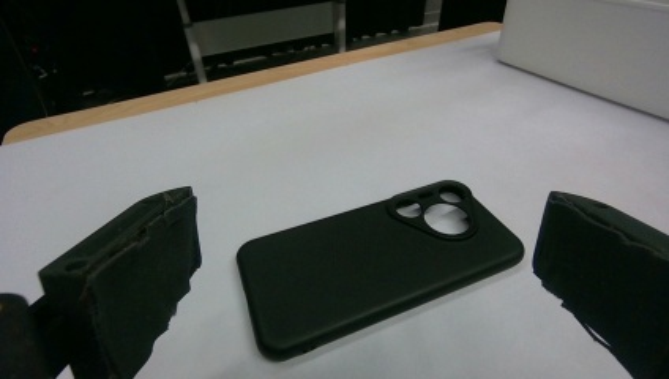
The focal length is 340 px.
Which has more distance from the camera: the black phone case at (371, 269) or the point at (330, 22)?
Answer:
point at (330, 22)
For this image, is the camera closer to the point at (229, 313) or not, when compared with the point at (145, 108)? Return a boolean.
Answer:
True
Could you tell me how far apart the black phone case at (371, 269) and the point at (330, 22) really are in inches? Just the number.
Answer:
73.1
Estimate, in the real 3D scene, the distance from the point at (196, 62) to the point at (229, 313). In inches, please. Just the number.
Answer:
64.3
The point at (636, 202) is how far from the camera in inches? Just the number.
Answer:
9.7
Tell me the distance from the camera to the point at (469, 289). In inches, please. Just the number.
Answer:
7.6
